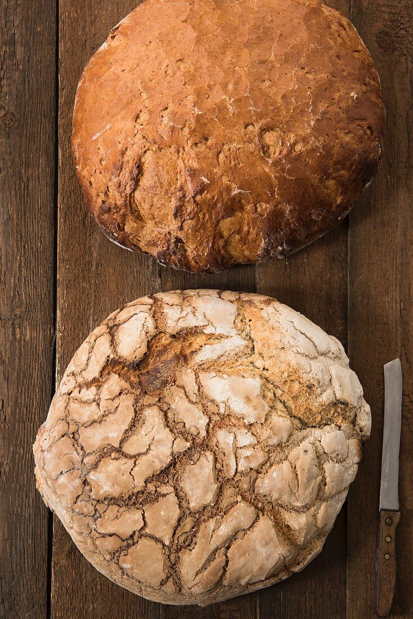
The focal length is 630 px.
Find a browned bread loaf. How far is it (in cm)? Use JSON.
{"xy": [202, 444], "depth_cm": 46.4}
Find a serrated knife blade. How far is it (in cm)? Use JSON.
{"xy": [392, 435], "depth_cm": 56.2}
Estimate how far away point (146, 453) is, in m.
0.46
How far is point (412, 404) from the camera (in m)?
0.57
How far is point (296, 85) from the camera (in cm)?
49.4
